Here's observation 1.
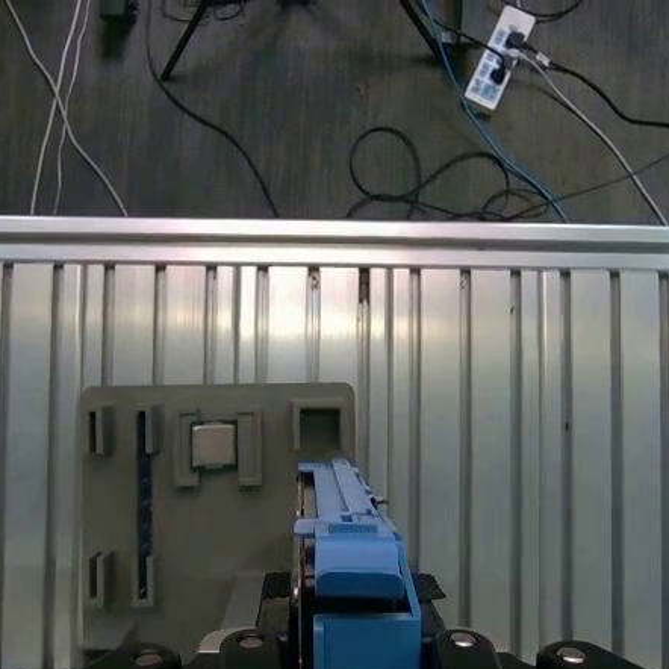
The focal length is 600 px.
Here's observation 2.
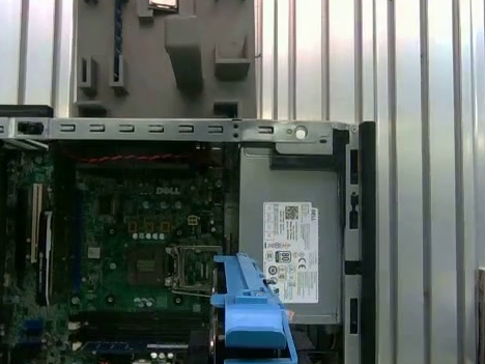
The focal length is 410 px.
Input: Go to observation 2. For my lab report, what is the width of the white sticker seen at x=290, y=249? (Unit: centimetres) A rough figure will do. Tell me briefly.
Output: 4 cm or so.
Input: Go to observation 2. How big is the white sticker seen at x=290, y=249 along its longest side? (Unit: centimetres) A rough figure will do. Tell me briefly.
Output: 8 cm, roughly.
